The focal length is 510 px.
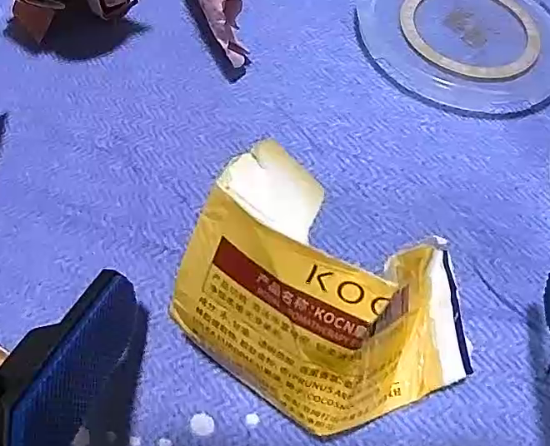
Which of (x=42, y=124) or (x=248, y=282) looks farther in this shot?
(x=42, y=124)

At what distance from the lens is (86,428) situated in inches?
4.65

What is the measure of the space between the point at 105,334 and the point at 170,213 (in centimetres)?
4.9

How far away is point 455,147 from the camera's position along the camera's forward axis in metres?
0.149

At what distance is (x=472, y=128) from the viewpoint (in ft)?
0.499

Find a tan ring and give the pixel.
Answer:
(465, 33)

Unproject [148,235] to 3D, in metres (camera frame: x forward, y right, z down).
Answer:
(0.142, -0.036, 0.004)

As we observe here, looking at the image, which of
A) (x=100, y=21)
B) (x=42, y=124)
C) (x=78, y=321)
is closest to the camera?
(x=78, y=321)

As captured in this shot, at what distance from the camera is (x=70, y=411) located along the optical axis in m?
0.088

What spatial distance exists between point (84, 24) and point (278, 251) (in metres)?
0.146

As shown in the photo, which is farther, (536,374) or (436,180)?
(436,180)

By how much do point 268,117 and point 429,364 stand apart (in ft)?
0.292

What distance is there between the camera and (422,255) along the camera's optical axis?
115 mm

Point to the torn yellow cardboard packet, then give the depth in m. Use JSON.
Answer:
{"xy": [332, 324], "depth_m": 0.093}

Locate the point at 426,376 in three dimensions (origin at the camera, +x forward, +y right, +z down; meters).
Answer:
(0.114, 0.034, 0.037)

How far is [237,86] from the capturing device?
16.5cm

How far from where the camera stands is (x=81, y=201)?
14.8cm

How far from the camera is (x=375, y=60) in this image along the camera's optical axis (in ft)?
0.548

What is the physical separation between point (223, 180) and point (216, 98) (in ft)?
0.242

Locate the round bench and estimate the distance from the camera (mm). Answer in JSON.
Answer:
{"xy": [139, 141], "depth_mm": 157}
